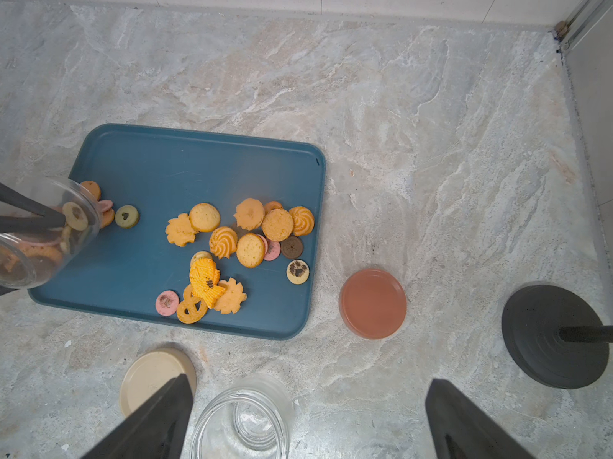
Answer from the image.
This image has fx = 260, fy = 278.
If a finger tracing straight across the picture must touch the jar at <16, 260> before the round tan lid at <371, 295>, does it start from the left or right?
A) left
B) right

A

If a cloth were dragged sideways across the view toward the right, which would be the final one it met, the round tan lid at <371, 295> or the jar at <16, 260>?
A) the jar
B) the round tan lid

B

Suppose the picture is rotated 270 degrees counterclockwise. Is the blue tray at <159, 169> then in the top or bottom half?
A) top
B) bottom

A

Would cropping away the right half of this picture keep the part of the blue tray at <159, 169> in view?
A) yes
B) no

A

